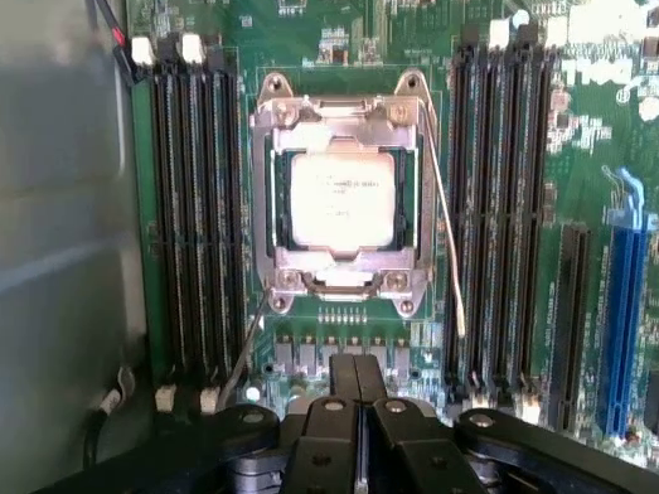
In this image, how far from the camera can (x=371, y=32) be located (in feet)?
0.653

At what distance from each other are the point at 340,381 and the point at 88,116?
13.8cm

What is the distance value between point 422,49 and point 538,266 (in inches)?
4.05

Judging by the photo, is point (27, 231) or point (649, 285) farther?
point (649, 285)

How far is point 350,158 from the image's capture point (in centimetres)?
20.3

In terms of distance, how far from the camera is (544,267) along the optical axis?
214 millimetres

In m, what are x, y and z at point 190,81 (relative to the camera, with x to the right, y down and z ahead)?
(-0.058, -0.070, 0.205)

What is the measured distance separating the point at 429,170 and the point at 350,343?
0.084 m

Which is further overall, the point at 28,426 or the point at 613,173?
the point at 613,173

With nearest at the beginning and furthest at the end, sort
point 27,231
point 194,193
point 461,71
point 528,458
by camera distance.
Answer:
point 528,458 → point 27,231 → point 461,71 → point 194,193

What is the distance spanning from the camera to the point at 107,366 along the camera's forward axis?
0.684 ft

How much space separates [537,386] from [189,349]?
0.158 m

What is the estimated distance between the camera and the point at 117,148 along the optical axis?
20.6 centimetres

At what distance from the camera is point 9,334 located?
14.7 cm

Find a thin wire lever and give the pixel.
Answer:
(450, 238)

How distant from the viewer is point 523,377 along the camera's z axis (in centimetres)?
22.0

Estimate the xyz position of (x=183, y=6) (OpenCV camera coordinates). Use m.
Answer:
(-0.061, -0.101, 0.202)

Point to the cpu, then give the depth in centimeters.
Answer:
(342, 202), 20.6 centimeters

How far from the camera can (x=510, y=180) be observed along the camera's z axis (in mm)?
204
